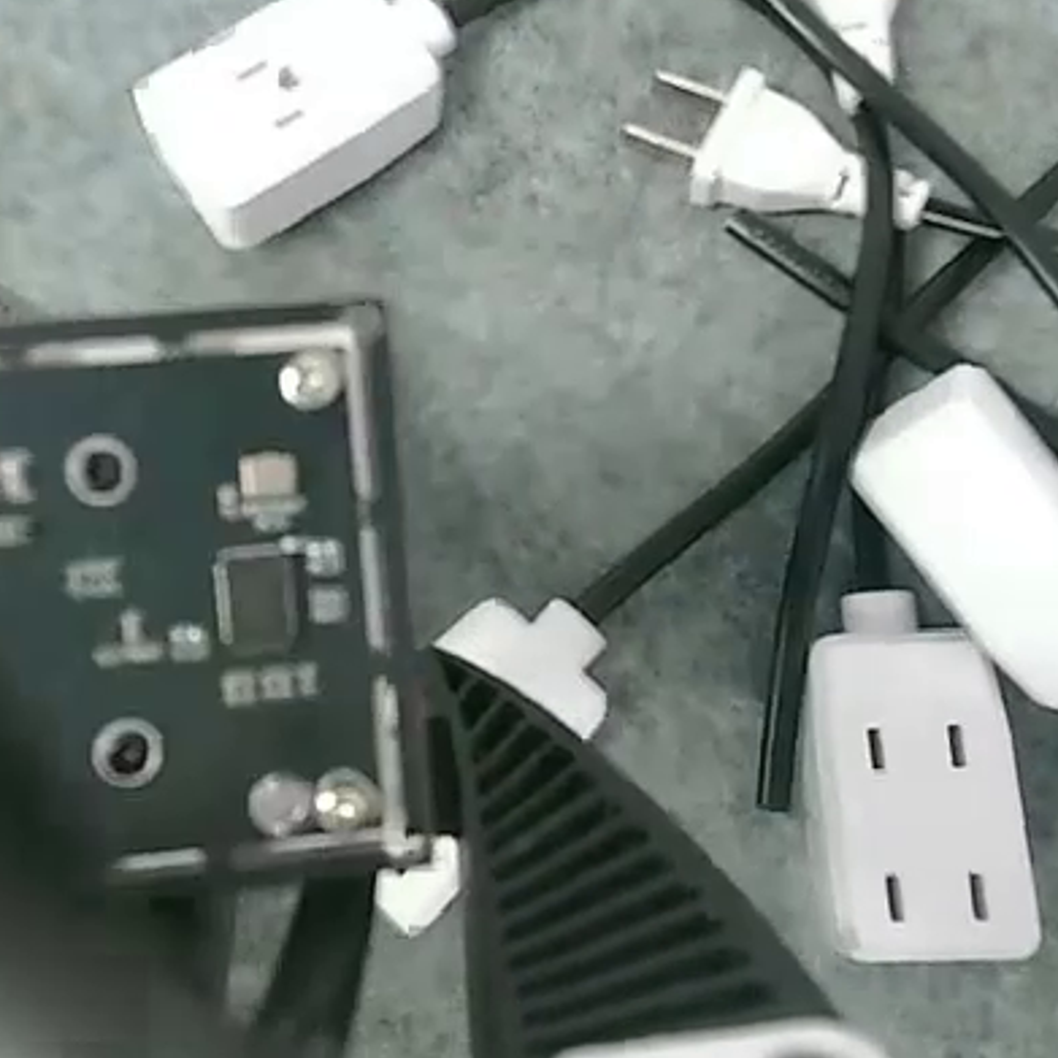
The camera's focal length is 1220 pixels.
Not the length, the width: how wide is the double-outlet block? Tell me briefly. That'd be about 1.2 inches.
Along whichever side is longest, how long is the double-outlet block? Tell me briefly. About 2.2 inches.
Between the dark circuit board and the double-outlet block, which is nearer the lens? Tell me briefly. Should be the dark circuit board.
